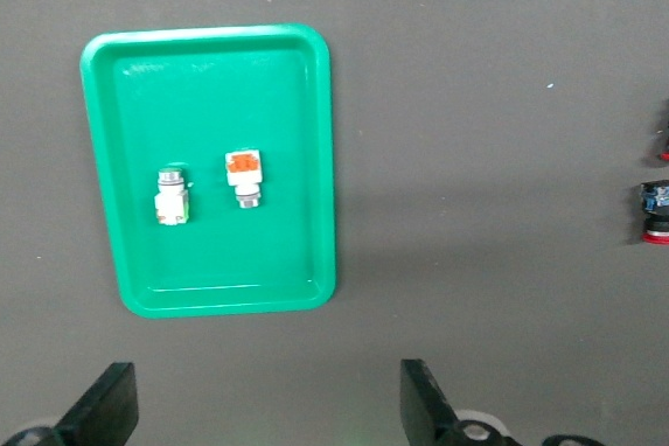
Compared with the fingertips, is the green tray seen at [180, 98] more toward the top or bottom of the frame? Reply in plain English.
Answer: The green tray seen at [180, 98] is closer to the top edge than the fingertips.
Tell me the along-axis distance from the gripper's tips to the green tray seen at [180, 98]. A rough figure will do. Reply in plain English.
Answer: Looking down the gripper's axis, the fingertips are behind the green tray seen at [180, 98] by 36 cm.
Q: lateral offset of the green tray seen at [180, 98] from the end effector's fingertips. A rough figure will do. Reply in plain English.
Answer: Lining my fingers up with the green tray seen at [180, 98] takes a sideways move of 12 cm to the left.
